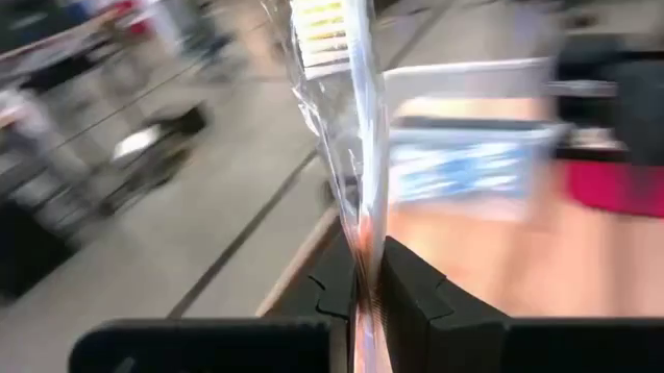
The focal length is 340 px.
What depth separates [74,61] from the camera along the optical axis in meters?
2.549

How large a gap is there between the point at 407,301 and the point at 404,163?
468 millimetres

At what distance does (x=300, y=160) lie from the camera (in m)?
2.305

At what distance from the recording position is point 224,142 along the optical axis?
2884mm

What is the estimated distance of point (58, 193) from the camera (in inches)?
93.14

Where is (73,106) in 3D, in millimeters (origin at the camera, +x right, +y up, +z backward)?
(-2054, 633, -2672)

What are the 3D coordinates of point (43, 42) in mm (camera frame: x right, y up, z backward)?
(-2022, 1011, -2364)

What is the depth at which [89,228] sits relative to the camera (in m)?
2.410

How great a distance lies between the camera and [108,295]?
1.810 meters

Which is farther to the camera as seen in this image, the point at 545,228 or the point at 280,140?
the point at 280,140

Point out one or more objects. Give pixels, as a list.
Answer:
- pale wrapped toothbrush (347, 124)

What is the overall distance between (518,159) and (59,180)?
289.3 centimetres

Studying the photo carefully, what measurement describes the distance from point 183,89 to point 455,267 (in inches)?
157.96

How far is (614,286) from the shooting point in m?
0.337

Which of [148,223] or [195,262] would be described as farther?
[148,223]

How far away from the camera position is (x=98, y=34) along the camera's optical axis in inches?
106.72

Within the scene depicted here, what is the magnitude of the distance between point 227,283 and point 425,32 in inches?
117.10

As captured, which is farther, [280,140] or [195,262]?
[280,140]
